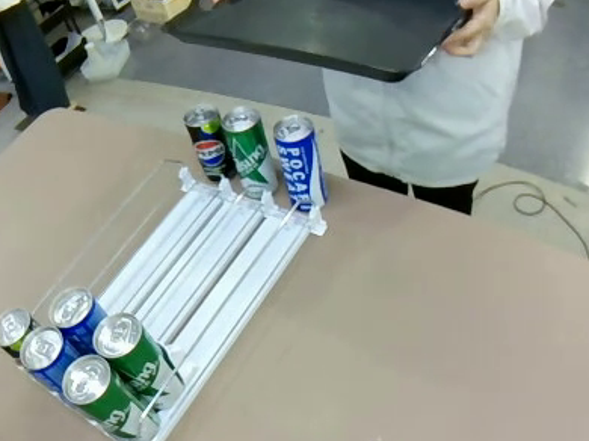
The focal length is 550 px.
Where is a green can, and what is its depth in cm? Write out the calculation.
Position in the image: (123, 340)
Opposite edges: (122, 377), (157, 343)
Size in pixels = sqrt((157 - 122)^2 + (377 - 343)^2) = 49 px
Physical size ≈ 4.9 cm
Distance = focal length * physical size / size in pixels = 550 * 4.9 / 49 = 55.0 cm
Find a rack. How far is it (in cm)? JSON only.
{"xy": [206, 252], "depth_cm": 73.9}
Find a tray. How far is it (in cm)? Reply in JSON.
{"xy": [360, 21], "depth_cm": 58.6}
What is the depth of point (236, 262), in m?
0.715
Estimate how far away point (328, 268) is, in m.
0.680
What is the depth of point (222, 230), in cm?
75.5
